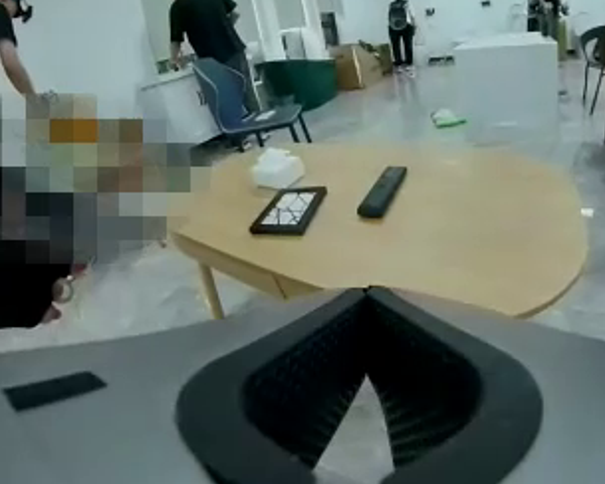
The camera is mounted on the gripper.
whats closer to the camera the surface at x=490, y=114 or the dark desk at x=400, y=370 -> No dark desk in this image.
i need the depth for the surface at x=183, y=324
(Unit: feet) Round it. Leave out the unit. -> 4
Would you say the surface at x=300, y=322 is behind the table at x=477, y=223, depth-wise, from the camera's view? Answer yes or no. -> No.
